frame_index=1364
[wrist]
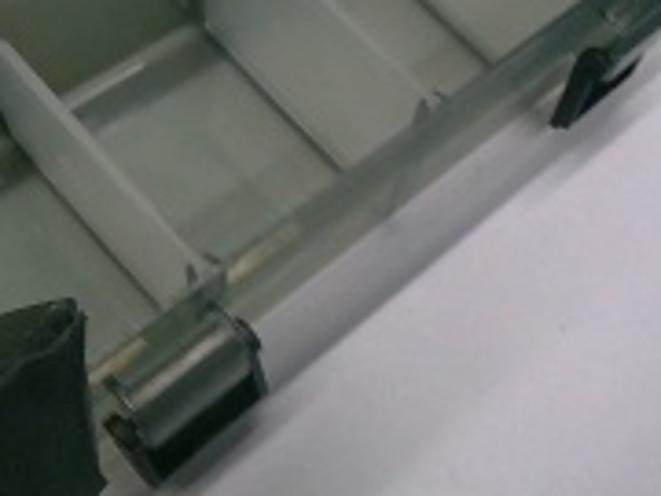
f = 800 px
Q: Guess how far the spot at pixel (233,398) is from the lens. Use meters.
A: That's 0.134 m.
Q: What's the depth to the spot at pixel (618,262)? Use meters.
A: Close to 0.176 m.
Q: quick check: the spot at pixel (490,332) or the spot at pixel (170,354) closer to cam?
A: Looks like the spot at pixel (170,354).
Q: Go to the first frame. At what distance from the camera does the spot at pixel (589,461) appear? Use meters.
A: The spot at pixel (589,461) sits about 0.155 m away.
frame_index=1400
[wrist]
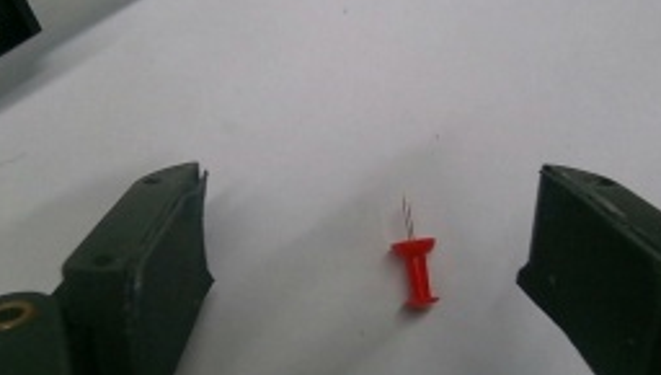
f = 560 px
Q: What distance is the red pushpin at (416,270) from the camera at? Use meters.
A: About 0.114 m.
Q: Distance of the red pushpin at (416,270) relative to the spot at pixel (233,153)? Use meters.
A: Around 0.044 m.
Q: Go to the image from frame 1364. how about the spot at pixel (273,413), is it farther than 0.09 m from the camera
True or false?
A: True.
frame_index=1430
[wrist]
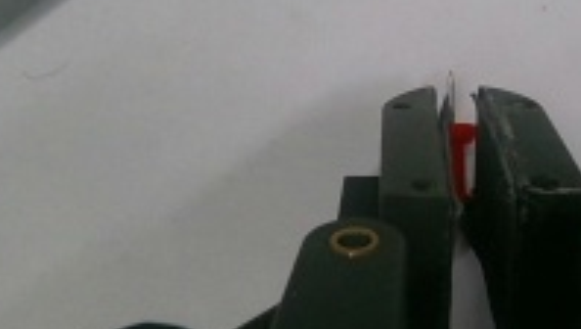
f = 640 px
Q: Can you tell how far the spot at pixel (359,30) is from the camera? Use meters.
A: Estimated at 0.114 m.
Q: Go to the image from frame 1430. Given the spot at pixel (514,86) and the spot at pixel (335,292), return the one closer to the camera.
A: That would be the spot at pixel (335,292).
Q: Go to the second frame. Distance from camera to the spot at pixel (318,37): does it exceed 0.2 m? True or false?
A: False.
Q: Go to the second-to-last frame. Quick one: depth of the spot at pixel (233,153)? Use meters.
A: Its depth is about 0.116 m.
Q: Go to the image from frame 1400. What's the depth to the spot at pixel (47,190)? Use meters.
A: Roughly 0.104 m from the viewpoint.
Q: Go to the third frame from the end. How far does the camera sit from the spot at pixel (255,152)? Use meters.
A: About 0.174 m.
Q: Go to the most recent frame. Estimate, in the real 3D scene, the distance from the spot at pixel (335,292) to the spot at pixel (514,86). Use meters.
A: Around 0.064 m.
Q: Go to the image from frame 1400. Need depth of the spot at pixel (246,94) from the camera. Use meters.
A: Roughly 0.120 m.
